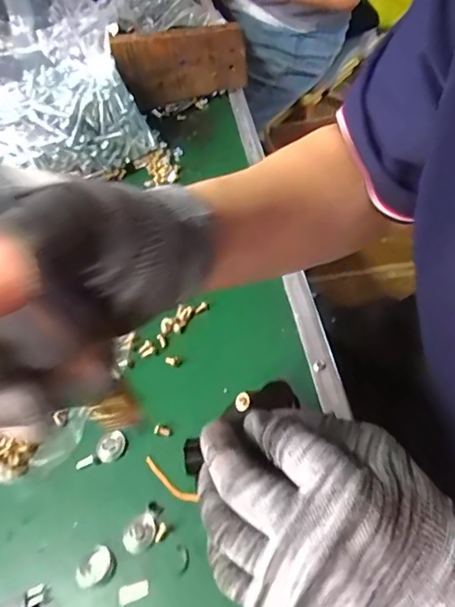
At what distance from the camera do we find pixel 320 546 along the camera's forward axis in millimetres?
205

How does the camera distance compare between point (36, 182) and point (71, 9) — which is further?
point (71, 9)

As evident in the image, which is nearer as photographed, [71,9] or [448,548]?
[448,548]

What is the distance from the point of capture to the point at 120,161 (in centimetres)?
51.3

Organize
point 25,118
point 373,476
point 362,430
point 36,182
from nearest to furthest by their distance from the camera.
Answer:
point 36,182
point 373,476
point 362,430
point 25,118

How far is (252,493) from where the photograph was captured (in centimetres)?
21.8

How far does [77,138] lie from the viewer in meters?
0.464

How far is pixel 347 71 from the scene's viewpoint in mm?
1072

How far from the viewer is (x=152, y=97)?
0.577m

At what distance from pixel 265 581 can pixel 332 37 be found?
0.962 metres

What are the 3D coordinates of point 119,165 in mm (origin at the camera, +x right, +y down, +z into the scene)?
(-113, -146, 515)

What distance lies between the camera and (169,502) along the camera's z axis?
12.59 inches

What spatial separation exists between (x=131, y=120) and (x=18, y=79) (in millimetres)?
128

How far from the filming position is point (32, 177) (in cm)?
17.2

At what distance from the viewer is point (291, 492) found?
0.708ft

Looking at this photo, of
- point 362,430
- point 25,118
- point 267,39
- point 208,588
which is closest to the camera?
point 362,430

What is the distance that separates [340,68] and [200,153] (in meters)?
0.674

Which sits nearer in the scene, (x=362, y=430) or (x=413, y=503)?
(x=413, y=503)

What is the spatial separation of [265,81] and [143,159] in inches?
20.01

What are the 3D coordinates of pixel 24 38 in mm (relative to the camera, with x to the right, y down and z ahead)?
(-204, -268, 487)

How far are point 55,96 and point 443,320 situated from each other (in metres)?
0.396

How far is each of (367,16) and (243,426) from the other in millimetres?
1101

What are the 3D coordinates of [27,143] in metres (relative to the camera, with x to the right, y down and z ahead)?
(-0.184, -0.150, 0.458)
